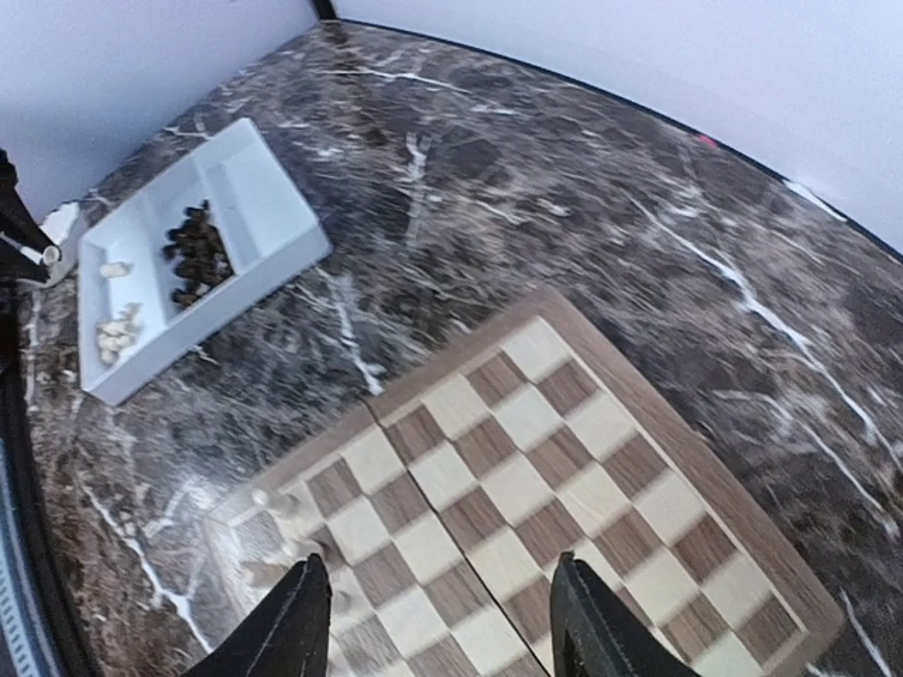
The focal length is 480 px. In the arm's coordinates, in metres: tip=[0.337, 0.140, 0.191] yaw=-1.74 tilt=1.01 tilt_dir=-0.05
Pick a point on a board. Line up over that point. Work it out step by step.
Board: pixel (565, 466)
Spot straight below the gripper: (498, 596)
Offset right in the image ≈ 0.040 m
Offset up in the image ≈ 0.069 m
Image right, in the arm's axes = (cos(yaw), sin(yaw)) = (cos(-1.74), sin(-1.74)) = (-0.168, -0.986)
Image up, in the arm's axes = (-sin(yaw), cos(yaw)) = (0.986, -0.168)
Move = offset right × image right + offset up × image up = 0.040 × (-0.168, -0.986) + 0.069 × (0.986, -0.168) = (0.061, -0.051) m
New position = tip + move = (0.337, 0.140) + (0.061, -0.051) = (0.398, 0.089) m
Length of the move = √(0.061² + (-0.051)²) = 0.080 m
Already lined up (within 0.02 m)? 0.080 ≥ 0.02, so no
